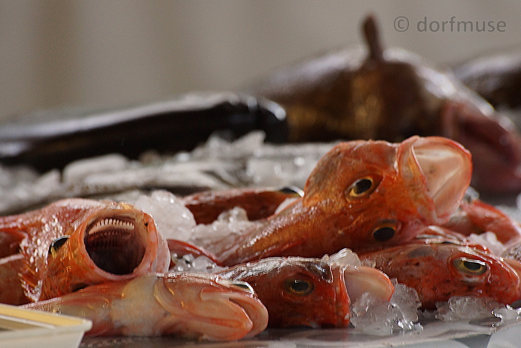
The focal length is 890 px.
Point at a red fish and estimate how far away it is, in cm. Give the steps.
Location: (361, 201)
Opposite edges: (217, 257), (469, 159)
Size in the image = sqrt((469 - 217)^2 + (257 - 159)^2) = 270 px
Real size: about 17.0 cm
Distance = focal length * real size / size in the image = 890 * 17.0 / 270 = 56.0 cm
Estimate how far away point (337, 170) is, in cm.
56.3
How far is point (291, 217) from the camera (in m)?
0.576
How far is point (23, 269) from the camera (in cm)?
56.9
